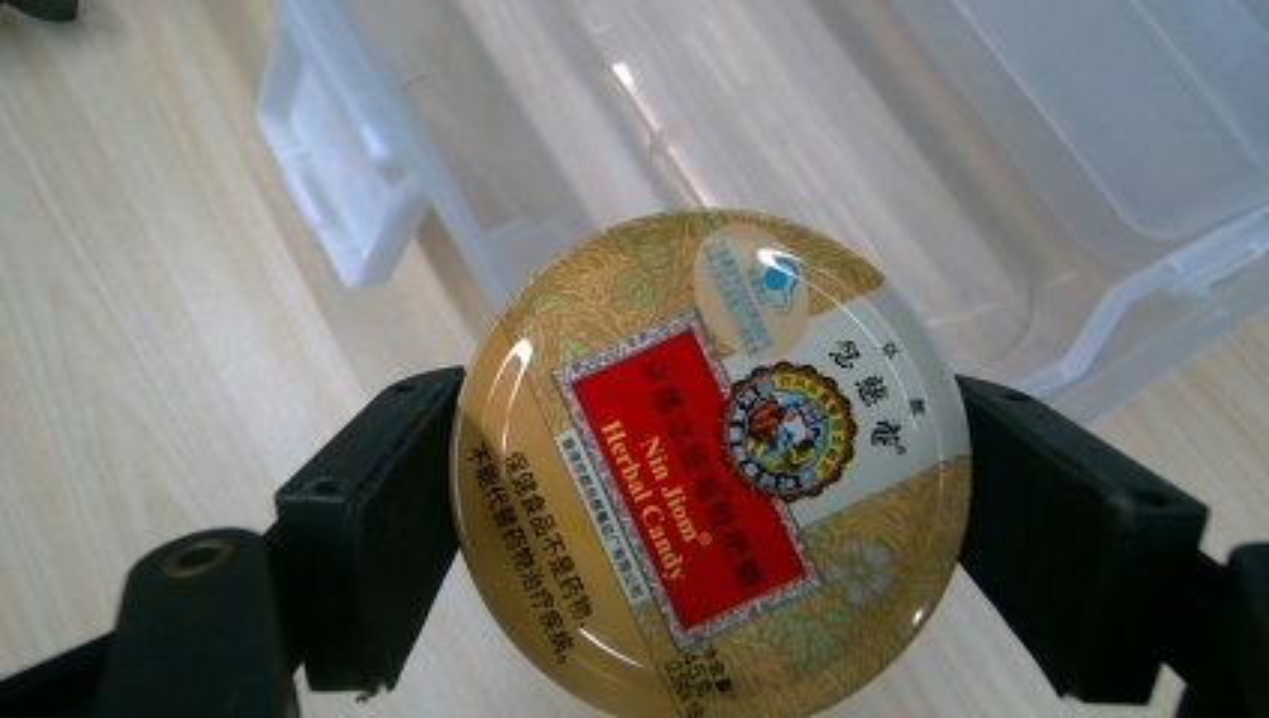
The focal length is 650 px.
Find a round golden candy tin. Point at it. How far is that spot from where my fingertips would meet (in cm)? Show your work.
Where the fingertips would meet: at (684, 396), depth ≈ 11.2 cm
Round golden candy tin: at (710, 438), depth ≈ 7.4 cm
Ahead = object depth − fingertip depth = 7.4 − 11.2 = -3.8 cm
Right of the fingertips ≈ 0.0 cm
Down from the fingertips ≈ 0.2 cm
Distance = √(ahead² + right² + down²) = √((-3.8)² + 0.0² + 0.2²) = 3.8 cm
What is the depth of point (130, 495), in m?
0.22
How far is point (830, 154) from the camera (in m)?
0.26
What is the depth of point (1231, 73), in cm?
27.9
